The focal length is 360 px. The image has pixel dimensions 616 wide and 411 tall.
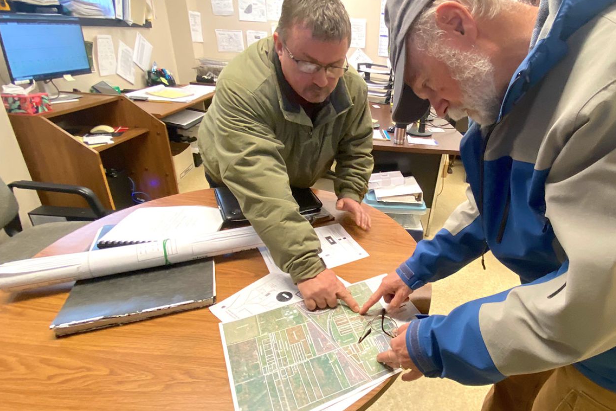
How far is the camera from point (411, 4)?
618 mm

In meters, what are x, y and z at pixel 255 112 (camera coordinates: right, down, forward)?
(-0.15, -0.27, 1.03)

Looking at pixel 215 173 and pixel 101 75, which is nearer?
pixel 215 173

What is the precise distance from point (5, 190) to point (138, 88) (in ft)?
6.17

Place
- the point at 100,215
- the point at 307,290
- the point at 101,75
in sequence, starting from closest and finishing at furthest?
1. the point at 307,290
2. the point at 100,215
3. the point at 101,75

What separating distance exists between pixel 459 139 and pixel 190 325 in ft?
6.29

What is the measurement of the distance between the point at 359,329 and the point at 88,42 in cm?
278

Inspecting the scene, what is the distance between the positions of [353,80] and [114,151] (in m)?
2.04

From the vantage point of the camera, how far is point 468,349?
1.92ft

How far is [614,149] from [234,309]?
2.38 ft

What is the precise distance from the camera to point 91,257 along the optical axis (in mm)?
863

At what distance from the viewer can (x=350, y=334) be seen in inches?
29.6

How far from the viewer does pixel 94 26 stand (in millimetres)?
2541

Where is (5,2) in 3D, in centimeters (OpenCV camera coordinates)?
(-162, -109, 192)

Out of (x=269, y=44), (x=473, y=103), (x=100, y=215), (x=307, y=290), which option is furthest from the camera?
(x=100, y=215)

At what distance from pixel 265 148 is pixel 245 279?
1.15 feet

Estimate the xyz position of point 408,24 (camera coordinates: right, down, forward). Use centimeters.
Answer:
(17, -31, 61)

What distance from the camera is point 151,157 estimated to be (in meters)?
2.46

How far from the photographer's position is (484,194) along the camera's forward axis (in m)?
0.71

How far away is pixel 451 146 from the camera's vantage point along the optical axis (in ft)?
6.58

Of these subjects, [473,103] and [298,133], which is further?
[298,133]

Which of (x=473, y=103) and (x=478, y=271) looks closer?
(x=473, y=103)

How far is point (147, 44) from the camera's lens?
3174 mm
